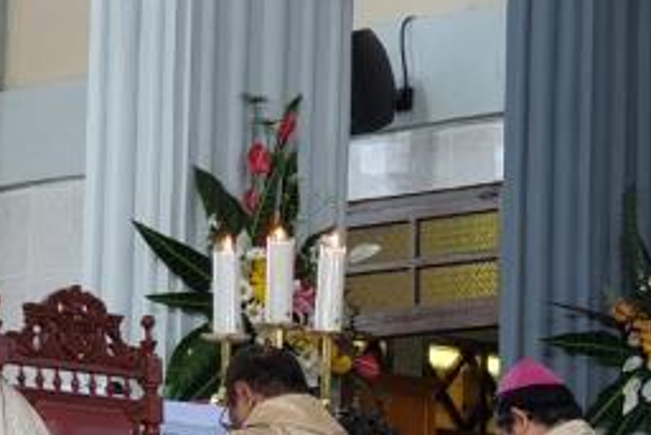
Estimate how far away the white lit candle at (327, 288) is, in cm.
705.9
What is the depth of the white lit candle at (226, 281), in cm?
718.0
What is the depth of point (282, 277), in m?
7.09
